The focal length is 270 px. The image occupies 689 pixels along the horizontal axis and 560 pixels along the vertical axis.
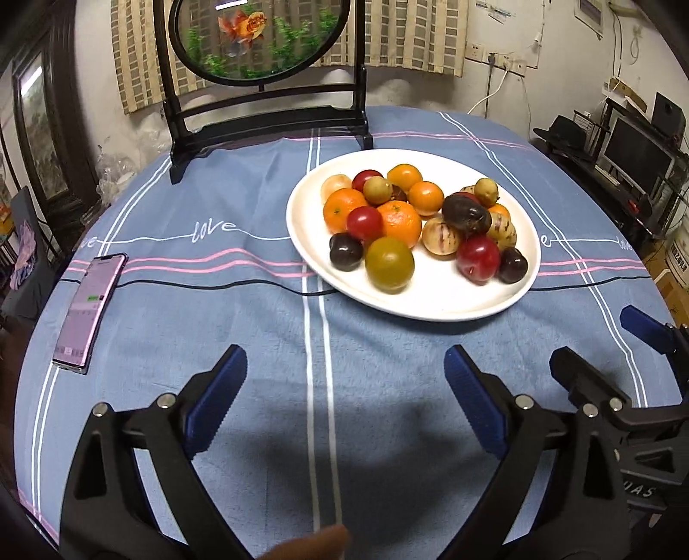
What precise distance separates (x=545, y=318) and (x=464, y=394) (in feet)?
0.54

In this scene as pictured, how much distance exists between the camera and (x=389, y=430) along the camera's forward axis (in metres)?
0.14

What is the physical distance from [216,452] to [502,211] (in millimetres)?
319

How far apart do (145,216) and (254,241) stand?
8.05 inches

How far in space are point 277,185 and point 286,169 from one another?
0.05 metres

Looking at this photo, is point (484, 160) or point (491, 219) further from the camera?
point (484, 160)

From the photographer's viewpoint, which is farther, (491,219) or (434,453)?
(491,219)

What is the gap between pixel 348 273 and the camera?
21.5 centimetres

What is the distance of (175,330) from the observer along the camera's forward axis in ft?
0.61

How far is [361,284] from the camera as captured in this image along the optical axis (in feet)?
0.68

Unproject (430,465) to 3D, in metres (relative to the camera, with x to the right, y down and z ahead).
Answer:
(0.053, 0.117, 0.125)

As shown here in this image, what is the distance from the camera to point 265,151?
396mm

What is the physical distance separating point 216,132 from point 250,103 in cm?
67.7

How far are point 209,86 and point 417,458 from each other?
1.24m

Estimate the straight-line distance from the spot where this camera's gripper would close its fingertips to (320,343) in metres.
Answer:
0.05

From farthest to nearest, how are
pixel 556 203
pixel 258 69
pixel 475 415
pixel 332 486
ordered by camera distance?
pixel 258 69
pixel 556 203
pixel 332 486
pixel 475 415

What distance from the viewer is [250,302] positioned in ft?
0.66

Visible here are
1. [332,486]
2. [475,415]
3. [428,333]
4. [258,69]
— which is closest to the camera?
[475,415]

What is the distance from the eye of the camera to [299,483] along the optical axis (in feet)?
0.39

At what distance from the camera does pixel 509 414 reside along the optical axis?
0.202ft

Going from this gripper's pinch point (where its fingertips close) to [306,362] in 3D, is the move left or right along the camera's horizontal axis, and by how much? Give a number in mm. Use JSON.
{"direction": "left", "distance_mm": 26}

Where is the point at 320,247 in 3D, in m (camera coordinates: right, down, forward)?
(-0.021, -0.023, 0.232)

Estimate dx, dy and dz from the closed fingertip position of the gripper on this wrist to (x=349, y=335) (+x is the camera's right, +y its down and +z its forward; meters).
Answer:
(0.004, 0.009, 0.054)

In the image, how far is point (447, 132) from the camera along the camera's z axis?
43.9cm

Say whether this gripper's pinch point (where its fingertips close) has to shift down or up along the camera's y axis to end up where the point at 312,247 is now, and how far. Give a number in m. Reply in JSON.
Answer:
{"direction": "up", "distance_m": 0.057}

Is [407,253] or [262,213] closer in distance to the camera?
[407,253]

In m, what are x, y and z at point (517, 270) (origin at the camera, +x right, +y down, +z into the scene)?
(0.145, -0.003, 0.187)
